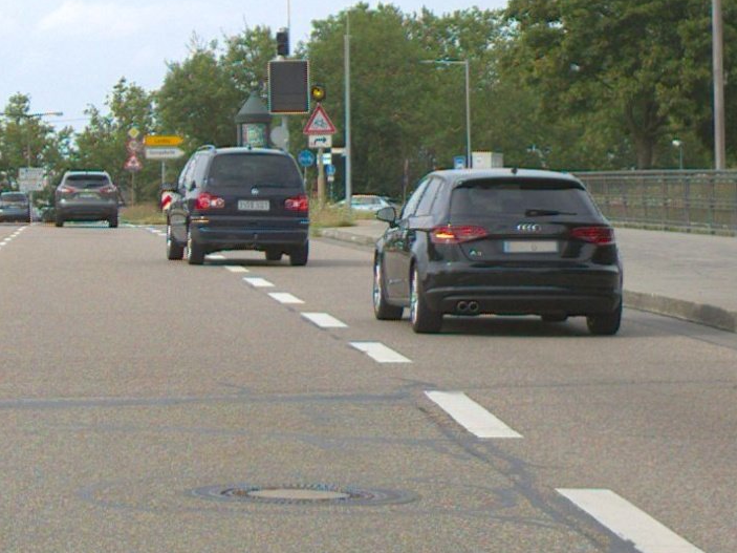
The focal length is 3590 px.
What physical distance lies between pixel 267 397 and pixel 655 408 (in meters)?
2.31

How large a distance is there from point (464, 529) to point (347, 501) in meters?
1.21

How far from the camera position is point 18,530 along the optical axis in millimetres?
14188

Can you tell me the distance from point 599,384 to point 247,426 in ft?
13.0

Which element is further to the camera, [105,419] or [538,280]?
[538,280]

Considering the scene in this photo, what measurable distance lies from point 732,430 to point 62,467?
14.5 ft

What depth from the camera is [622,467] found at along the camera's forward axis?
17.4 metres

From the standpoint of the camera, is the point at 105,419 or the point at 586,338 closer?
the point at 105,419

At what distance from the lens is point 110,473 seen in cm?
1665

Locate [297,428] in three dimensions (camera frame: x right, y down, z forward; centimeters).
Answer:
(-38, 81, 1925)

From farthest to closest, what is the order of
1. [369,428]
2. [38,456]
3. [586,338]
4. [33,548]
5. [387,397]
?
[586,338], [387,397], [369,428], [38,456], [33,548]

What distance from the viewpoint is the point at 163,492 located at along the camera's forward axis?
15821 mm

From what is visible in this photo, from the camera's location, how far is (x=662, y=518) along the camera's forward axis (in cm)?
1507

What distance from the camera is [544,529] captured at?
48.0ft

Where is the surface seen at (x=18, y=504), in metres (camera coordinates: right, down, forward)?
(-1.48, 0.96, 15.17)

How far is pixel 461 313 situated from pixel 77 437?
11293mm

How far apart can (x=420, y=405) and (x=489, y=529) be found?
21.9 ft

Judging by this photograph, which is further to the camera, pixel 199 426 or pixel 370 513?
pixel 199 426

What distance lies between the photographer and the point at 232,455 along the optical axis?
17682 millimetres

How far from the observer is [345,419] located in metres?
20.0

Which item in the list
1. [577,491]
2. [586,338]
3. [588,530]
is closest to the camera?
[588,530]

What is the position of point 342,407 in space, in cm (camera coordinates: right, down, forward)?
(-15, 75, 2084)

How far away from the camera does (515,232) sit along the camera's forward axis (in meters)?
29.0
